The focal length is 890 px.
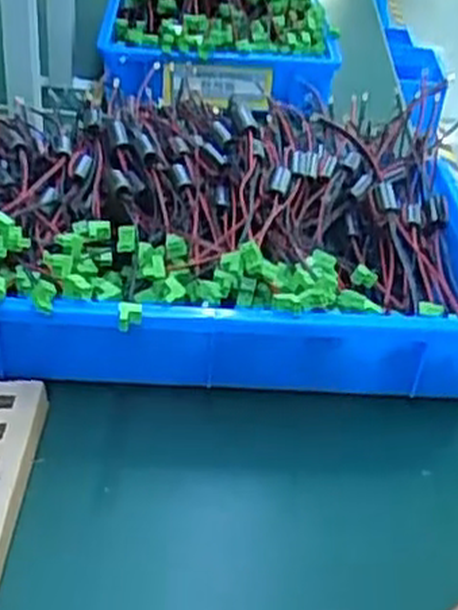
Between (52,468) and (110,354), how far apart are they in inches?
3.42

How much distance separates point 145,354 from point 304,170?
0.225 meters

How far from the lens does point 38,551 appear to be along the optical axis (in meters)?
0.504

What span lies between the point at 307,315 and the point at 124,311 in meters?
0.120

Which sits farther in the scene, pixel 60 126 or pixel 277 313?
pixel 60 126

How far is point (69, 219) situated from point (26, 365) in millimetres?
119

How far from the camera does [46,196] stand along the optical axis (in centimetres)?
66.6

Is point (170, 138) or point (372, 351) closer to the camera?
point (372, 351)

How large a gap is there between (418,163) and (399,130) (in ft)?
0.117

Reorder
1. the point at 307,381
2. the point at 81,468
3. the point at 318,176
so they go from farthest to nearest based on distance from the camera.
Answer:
the point at 318,176 → the point at 307,381 → the point at 81,468

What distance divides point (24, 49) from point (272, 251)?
45.1 cm

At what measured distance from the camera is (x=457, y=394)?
0.641 meters

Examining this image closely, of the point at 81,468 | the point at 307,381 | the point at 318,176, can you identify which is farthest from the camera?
the point at 318,176

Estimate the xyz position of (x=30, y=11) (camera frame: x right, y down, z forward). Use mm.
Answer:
(-196, -288, 898)

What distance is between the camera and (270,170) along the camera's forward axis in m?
0.700

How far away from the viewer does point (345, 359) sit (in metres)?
0.615

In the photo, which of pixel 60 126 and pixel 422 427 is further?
pixel 60 126

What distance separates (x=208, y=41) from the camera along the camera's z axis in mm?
991

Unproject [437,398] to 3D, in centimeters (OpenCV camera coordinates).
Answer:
(15.0, 6.8, 64.2)

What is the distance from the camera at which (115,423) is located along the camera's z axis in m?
0.611

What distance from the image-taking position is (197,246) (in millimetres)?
629

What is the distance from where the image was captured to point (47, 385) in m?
0.614

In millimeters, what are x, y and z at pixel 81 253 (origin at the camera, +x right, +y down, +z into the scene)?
(-102, -36, 619)
